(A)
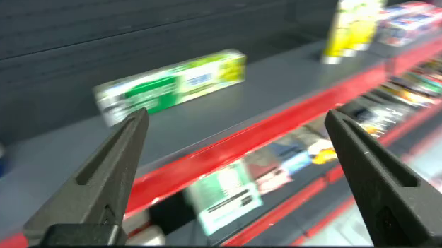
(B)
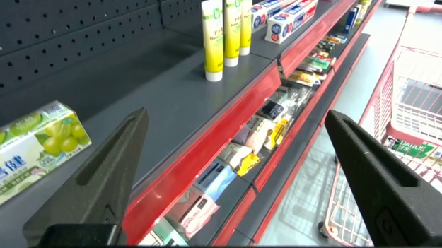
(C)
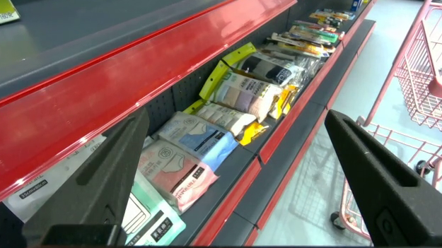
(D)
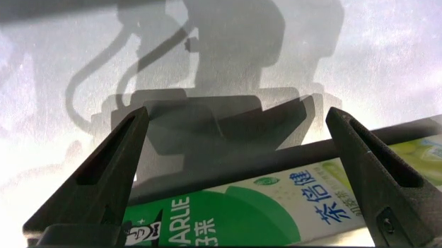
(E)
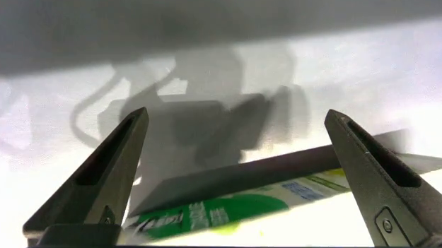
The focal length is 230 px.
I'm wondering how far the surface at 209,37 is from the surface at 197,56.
I'd say 0.7 in.
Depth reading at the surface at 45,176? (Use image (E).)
I'd say 6.2 in.
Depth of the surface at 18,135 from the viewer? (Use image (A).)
Roughly 13.8 in.
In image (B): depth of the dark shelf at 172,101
Roughly 13.6 in.
